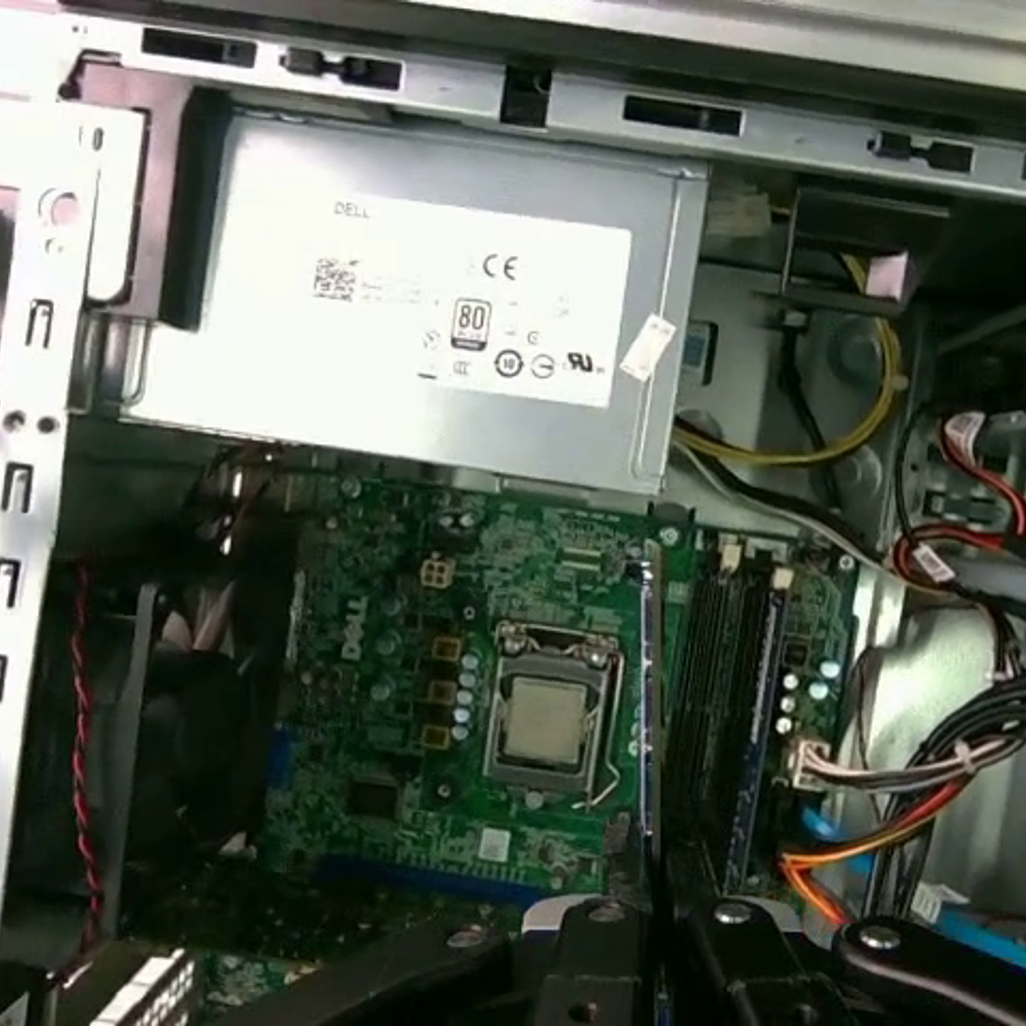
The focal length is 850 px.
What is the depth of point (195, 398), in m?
0.20
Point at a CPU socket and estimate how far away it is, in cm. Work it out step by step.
Location: (552, 714)
Opposite edges: (545, 789), (561, 630)
Size in the image = √((561 - 545)² + (789 - 630)²) = 160 px
Real size ≈ 6.5 cm
Depth = focal length · real size / size in the image = 850 · 6.5 / 160 = 34.5 cm
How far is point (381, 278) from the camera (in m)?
0.20
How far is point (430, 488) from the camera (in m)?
0.35
